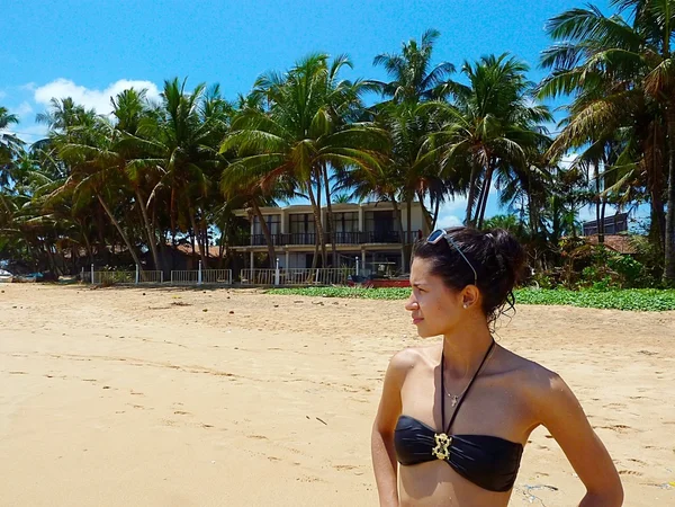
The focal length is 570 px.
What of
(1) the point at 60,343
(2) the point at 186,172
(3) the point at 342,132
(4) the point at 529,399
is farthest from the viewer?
(2) the point at 186,172

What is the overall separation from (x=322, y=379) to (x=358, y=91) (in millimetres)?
23677

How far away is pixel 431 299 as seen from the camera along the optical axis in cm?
155

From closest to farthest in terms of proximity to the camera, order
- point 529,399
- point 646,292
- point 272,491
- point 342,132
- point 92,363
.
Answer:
point 529,399, point 272,491, point 92,363, point 646,292, point 342,132

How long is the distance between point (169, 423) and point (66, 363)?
3.49 meters

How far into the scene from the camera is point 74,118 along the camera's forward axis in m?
38.3

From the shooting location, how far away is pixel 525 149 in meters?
24.2

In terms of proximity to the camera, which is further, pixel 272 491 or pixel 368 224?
pixel 368 224

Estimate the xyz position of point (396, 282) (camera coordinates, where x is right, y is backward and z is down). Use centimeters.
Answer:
(221, -2127, 107)

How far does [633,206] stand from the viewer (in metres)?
26.3

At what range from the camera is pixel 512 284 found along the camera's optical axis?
5.32ft

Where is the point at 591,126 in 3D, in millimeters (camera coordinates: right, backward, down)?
(7489, -16766, -3736)

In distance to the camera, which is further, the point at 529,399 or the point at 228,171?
the point at 228,171

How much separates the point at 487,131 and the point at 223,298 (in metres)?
11.9

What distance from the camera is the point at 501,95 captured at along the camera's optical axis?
77.5ft

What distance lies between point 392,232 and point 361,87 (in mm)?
8086

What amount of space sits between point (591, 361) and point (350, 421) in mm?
4468

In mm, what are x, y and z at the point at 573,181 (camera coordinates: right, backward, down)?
(12198, -29391, -3697)

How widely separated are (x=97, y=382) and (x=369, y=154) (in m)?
19.5

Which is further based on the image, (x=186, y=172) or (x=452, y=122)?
(x=186, y=172)

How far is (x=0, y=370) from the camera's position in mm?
6762

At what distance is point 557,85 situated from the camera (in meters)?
17.3

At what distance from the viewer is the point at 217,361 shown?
768cm
